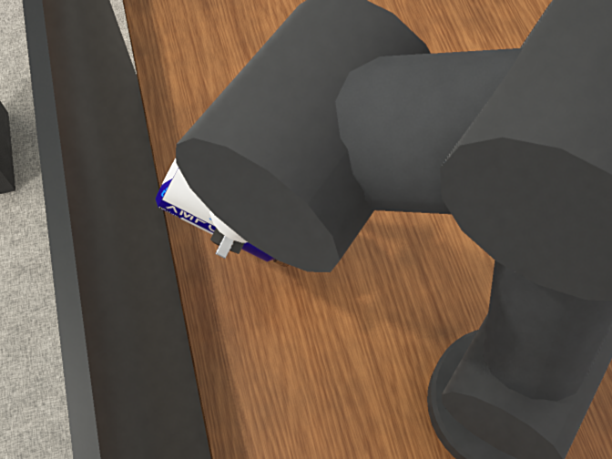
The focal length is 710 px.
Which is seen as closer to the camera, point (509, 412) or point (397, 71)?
point (397, 71)

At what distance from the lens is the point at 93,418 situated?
1.819 feet

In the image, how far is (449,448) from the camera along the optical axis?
2.237 feet

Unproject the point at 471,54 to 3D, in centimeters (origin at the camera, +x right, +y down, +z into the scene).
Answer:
(8.1, -8.6, 34.5)

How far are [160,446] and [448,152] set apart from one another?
1.980ft

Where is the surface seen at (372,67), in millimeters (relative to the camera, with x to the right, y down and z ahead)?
(34, -83, 362)

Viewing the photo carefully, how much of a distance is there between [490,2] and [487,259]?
1.265 feet

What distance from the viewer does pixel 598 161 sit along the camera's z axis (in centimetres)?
26.4

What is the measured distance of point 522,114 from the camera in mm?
285

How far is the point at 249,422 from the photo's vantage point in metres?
0.712

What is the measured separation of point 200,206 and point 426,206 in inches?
13.33

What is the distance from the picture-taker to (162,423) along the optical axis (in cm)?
86.2

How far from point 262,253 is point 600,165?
0.451 meters

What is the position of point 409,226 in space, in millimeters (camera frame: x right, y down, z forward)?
(119, -4, 807)

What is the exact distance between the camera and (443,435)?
67.4cm

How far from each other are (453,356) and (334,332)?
12.8 cm

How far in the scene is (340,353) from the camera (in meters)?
0.742

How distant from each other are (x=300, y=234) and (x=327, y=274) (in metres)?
0.407

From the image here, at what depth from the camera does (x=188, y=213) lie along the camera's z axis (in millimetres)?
668
